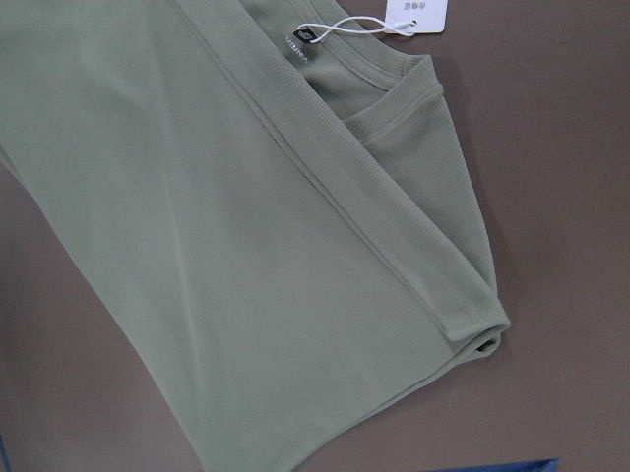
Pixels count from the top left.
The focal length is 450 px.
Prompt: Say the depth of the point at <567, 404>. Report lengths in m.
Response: 0.289 m

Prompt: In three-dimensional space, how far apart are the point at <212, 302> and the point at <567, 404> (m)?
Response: 0.274 m

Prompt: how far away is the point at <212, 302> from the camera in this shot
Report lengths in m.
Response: 0.390 m

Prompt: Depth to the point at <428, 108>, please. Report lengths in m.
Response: 0.304 m

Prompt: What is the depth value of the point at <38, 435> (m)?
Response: 0.505 m

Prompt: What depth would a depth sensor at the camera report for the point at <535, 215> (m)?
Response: 0.285 m

